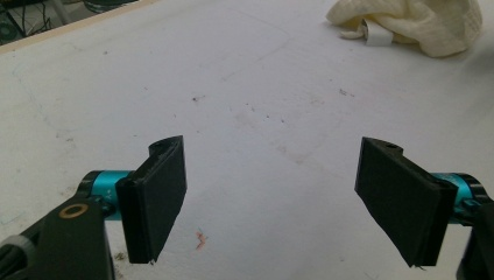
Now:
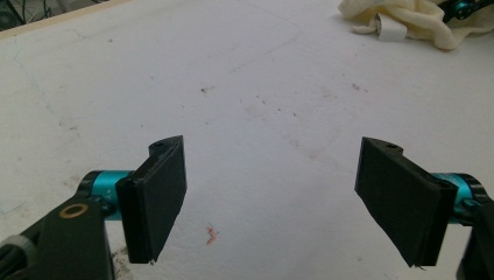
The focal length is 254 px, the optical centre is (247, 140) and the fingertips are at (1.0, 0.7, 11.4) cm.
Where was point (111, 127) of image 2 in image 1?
[106, 138]
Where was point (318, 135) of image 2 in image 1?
[305, 140]
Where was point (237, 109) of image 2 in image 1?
[227, 117]
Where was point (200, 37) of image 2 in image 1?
[193, 47]
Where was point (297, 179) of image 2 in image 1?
[284, 184]
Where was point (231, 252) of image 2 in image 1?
[219, 256]
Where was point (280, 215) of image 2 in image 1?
[267, 219]
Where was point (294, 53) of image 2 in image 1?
[283, 60]
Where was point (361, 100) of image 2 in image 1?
[348, 105]
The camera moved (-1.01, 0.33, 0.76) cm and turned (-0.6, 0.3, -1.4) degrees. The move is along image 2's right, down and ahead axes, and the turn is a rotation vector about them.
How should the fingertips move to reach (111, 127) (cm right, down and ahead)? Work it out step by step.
In image 1: (106, 138)
Lens distortion: small
With the camera's turn undone = (106, 138) rotated by (0.6, -0.3, 1.4) degrees = (104, 132)
Shift in x = 104 - 111 = -7 px, too small to triangulate
Depth: about 21.1 cm
Right of the camera = (x - centre x) * depth / focal length = (111 - 247) * 21.1 / 254 = -11.3 cm
Down from the camera = (y - centre y) * depth / focal length = (127 - 140) * 21.1 / 254 = -1.1 cm
Offset = (right, down, depth) - fingertips = (-11.3, -1.1, 21.1) - (1.0, 0.7, 11.4) = (-12.3, -1.8, 9.7) cm
Is that point where the fingertips would close? no
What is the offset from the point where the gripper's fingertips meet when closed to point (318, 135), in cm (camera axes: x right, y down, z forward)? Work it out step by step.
In image 1: (305, 140)
Lens distortion: small
With the camera's turn undone = (305, 140) rotated by (0.6, -0.3, 1.4) degrees = (304, 139)
Shift in x = 304 - 318 = -14 px
Pixels from centre = 304 - 247 = 57 px
Depth = (focal length * move right - pixels from centre * move ahead) / shift = (254 * (-1.01) - 57 * 0.76) / (-14) = (-256.54 - 43.32) / (-14) = -299.86 / (-14) = 21.4 cm
Right of the camera = (x - centre x) * depth / focal length = (318 - 247) * 21.4 / 254 = 6.0 cm
Down from the camera = (y - centre y) * depth / focal length = (135 - 140) * 21.4 / 254 = -0.4 cm
Offset = (right, down, depth) - fingertips = (6.0, -0.4, 21.4) - (1.0, 0.7, 11.4) = (5.0, -1.1, 10.0) cm
Is that point where the fingertips would close? no
